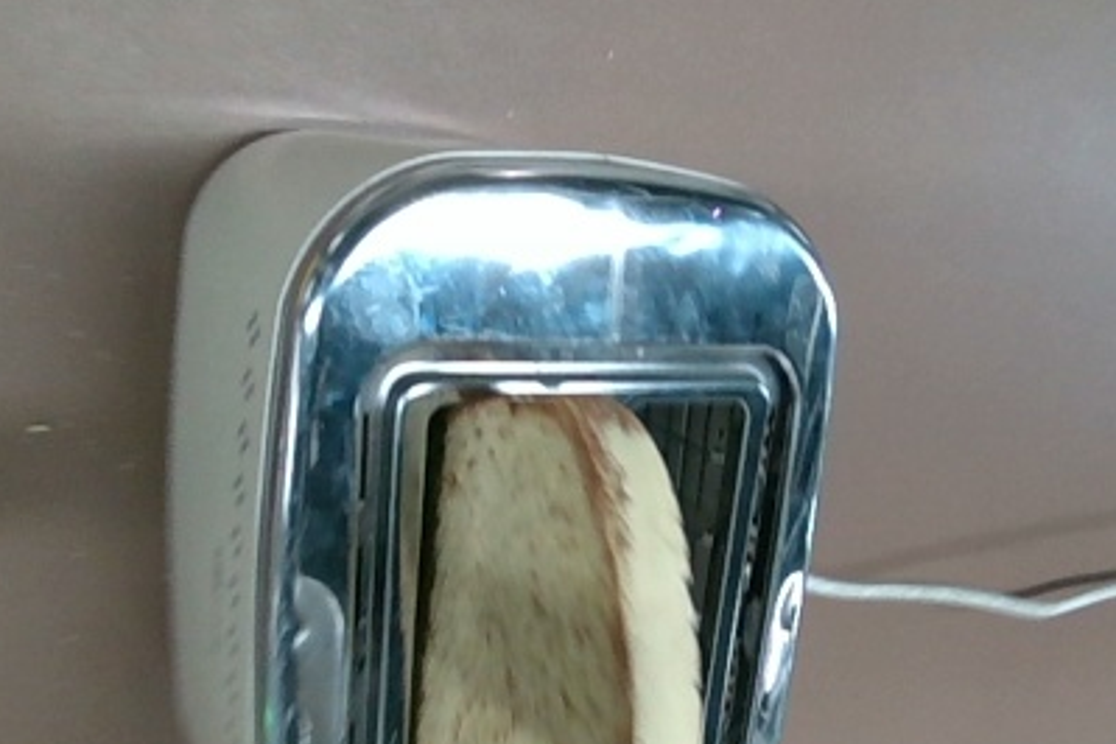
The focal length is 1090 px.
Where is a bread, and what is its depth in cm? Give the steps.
Pixel: (544, 650)
Edge pixels: (423, 640), (699, 657)
Apparent size = √((699 - 423)² + (657 - 640)²) = 277 px
Real size ≈ 6.8 cm
Distance = focal length × real size / apparent size = 1090 × 6.8 / 277 = 26.8 cm
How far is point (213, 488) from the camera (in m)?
0.292
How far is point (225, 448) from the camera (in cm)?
27.9
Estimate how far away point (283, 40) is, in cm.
37.1
